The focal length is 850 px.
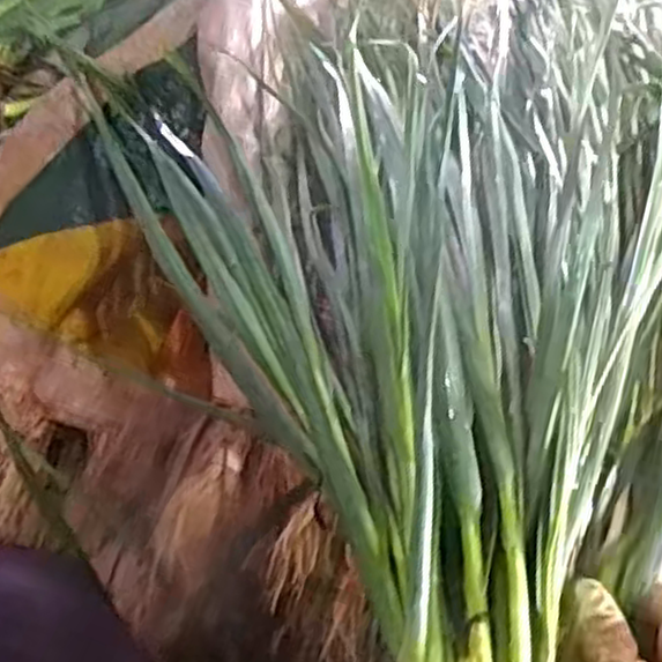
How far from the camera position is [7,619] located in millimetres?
413

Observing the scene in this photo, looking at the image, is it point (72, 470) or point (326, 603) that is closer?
point (326, 603)

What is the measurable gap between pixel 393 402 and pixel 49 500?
0.334 meters

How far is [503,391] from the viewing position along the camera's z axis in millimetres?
430

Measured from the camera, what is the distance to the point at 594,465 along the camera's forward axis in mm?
402

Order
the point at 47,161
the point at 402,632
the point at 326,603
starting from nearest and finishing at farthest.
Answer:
the point at 402,632 < the point at 326,603 < the point at 47,161

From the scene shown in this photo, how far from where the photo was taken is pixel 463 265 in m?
0.495

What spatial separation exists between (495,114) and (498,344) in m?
0.204

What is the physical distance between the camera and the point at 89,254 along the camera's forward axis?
586 mm

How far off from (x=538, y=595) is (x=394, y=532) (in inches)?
2.60

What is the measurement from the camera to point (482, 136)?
58.4cm

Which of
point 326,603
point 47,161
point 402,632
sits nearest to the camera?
point 402,632

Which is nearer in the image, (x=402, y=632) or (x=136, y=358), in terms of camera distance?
(x=402, y=632)

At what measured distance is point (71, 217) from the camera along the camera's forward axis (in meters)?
0.595

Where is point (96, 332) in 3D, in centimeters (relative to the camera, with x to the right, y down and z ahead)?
(-17.0, -0.1, 61.8)

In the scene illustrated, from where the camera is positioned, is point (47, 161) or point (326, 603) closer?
point (326, 603)

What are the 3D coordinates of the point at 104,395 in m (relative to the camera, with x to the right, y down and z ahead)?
(-0.157, 0.042, 0.596)

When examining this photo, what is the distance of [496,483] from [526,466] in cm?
1.8

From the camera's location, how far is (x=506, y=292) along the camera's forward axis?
0.476 m

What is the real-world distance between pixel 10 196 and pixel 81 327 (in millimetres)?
105

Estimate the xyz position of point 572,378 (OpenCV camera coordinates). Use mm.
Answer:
(113, 20, 405)

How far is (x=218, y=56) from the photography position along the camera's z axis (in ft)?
1.985

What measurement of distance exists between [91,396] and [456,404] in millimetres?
292
